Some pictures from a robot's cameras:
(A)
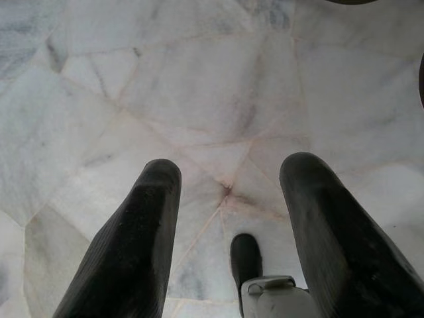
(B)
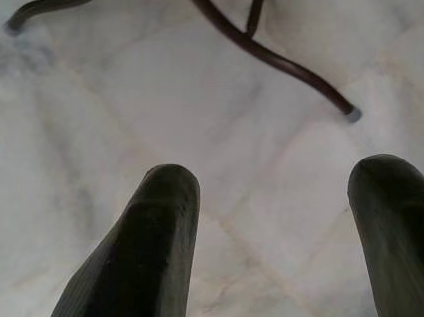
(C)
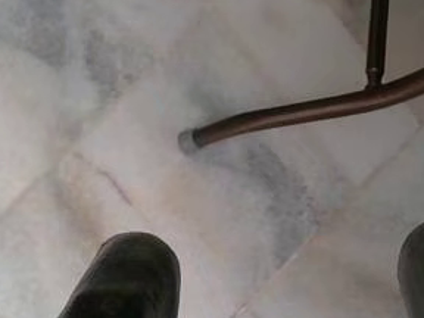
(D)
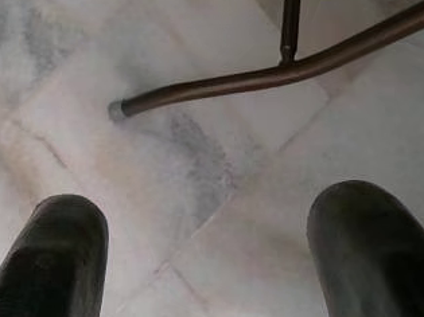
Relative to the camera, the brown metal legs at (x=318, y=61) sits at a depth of 53 cm.
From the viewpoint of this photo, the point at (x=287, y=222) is 68 cm away.
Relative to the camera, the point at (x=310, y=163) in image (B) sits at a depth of 66 cm.
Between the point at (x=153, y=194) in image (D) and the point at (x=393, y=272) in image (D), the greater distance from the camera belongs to the point at (x=153, y=194) in image (D).
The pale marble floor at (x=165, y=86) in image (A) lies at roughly 72 cm from the camera.
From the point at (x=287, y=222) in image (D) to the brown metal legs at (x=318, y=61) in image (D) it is 23 cm.
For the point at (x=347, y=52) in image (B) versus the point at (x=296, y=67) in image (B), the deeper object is the point at (x=347, y=52) in image (B).
